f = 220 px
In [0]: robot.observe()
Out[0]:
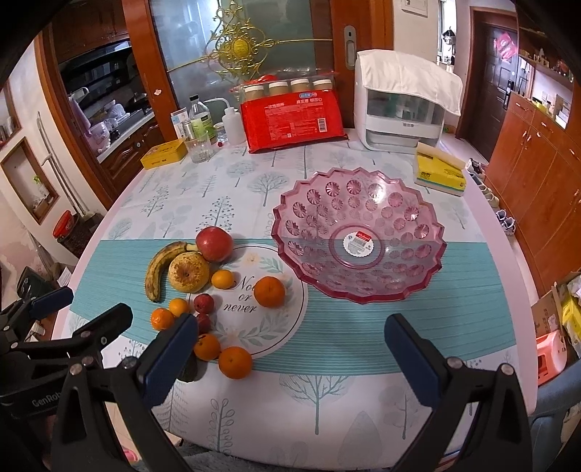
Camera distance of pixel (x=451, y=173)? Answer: The distance from the camera to pixel (x=451, y=173) is 40.8 cm.
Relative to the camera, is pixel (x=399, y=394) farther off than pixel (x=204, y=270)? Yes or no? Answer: No.
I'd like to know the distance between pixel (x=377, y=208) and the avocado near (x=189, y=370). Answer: The straight-line distance between pixel (x=377, y=208) and the avocado near (x=189, y=370) is 42.2 cm.
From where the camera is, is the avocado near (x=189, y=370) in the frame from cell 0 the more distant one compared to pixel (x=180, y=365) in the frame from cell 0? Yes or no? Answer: Yes.
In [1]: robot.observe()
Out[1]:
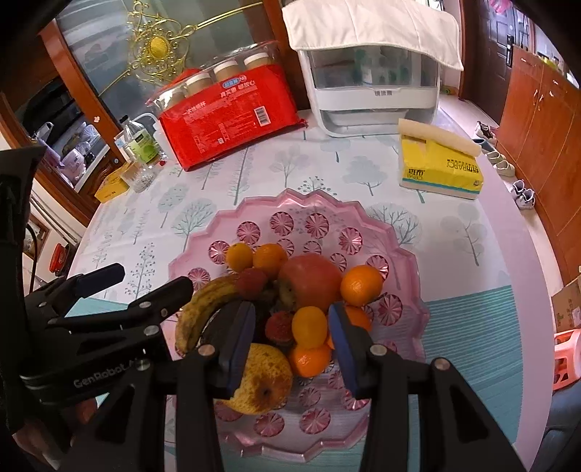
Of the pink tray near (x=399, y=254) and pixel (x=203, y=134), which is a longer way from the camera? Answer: Between the pink tray near (x=399, y=254) and pixel (x=203, y=134), the object deeper in the scene is pixel (x=203, y=134).
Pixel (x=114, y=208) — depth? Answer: Pixel (x=114, y=208) lies at roughly 51.5 cm from the camera.
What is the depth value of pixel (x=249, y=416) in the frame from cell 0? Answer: Pixel (x=249, y=416) in the frame from cell 0 is at a depth of 23.1 cm.
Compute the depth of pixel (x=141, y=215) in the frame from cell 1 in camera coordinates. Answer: From where the picture was taken, pixel (x=141, y=215) in the frame from cell 1 is about 43.9 cm away.
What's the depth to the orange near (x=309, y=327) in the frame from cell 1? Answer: By my estimate, the orange near (x=309, y=327) in the frame from cell 1 is 17.5 cm from the camera.
